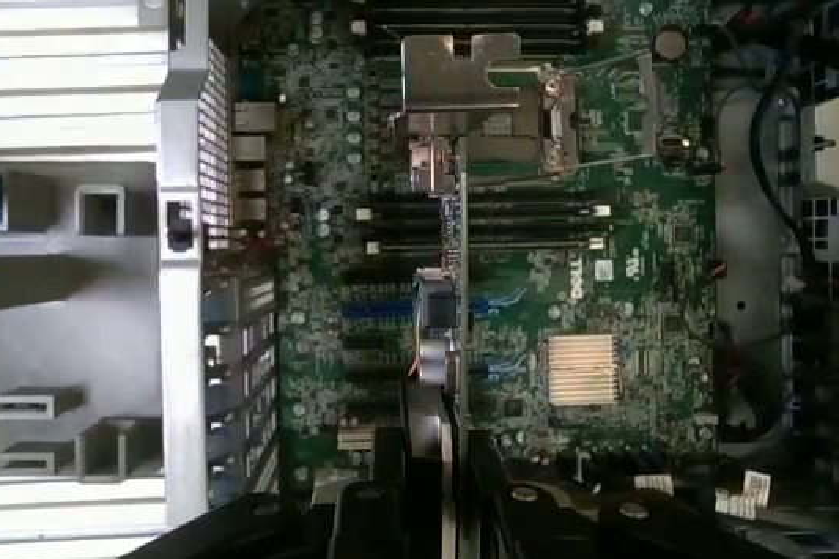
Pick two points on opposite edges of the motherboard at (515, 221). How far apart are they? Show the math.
Real span ≈ 28.8 cm
Endpoints: (264, 245), (712, 204)
Span in the image = √((712 - 264)² + (245 - 204)²) = 450 px
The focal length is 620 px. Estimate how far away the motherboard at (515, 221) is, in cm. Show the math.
Distance from the camera = focal length × real span / span in the image = 620 × 28.8 / 450 = 39.7 cm
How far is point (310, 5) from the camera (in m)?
0.391
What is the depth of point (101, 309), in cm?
40.2
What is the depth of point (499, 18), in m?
0.390
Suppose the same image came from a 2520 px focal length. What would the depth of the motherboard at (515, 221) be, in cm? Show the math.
Distance from the camera = focal length × real span / span in the image = 2520 × 28.8 / 450 = 161.3 cm
